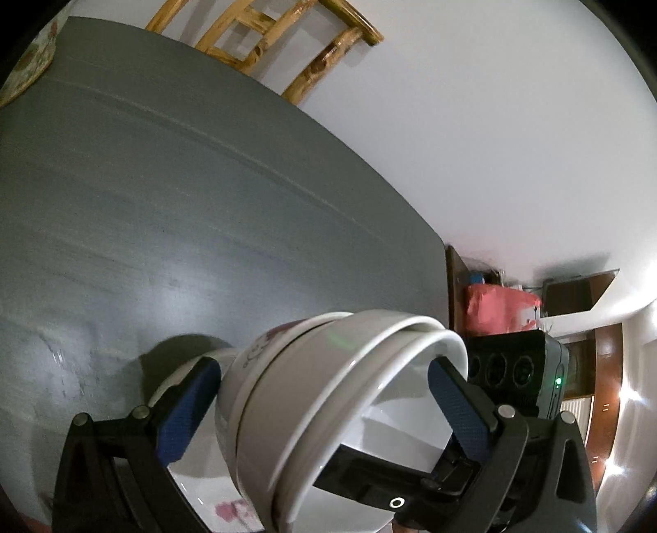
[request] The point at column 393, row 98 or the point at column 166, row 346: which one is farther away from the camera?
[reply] The point at column 393, row 98
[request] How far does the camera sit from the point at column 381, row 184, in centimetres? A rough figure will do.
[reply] About 48 centimeters
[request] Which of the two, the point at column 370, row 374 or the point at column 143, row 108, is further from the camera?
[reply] The point at column 143, row 108
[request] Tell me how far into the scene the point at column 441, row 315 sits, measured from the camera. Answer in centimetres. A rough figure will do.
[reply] About 62 centimeters
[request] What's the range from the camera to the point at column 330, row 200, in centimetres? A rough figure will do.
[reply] About 36 centimeters
